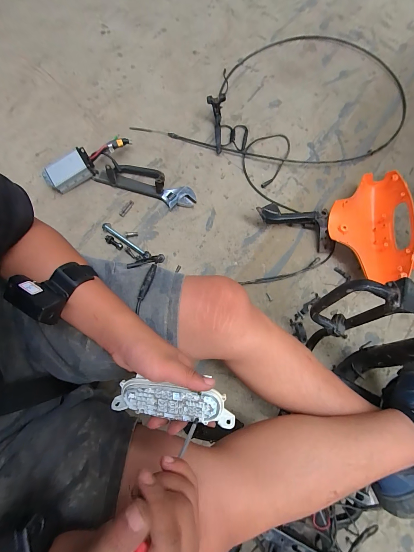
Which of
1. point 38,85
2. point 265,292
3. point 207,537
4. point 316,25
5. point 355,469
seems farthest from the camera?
point 316,25

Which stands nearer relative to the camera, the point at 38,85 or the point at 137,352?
the point at 137,352

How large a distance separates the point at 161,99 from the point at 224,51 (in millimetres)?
266

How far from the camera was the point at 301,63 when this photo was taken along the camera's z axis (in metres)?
0.83

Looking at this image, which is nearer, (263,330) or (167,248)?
(263,330)

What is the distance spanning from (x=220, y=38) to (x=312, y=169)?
1.712 feet

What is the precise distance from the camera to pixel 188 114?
2.477 ft

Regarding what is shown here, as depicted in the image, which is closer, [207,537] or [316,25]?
[207,537]

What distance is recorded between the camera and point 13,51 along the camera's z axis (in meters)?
0.79

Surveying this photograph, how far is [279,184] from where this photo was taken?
0.72 m

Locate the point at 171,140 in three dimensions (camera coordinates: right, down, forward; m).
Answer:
(-0.103, -0.384, 0.733)

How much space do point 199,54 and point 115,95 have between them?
0.29m

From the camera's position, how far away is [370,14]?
2.910ft

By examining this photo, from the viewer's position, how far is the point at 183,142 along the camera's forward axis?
73.4 cm

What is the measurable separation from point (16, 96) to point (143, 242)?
1.907 feet

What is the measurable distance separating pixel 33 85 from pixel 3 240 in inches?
27.52

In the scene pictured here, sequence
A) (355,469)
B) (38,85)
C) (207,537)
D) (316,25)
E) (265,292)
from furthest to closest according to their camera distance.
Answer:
1. (316,25)
2. (38,85)
3. (265,292)
4. (355,469)
5. (207,537)

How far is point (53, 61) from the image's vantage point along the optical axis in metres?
0.80

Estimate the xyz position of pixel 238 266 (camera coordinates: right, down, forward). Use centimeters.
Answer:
(8.2, -2.2, 64.8)

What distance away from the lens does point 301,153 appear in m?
0.74

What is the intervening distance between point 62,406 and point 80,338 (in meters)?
0.10

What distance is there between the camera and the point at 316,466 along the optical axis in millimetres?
330

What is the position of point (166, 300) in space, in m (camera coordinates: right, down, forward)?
(-0.057, 0.036, 0.350)
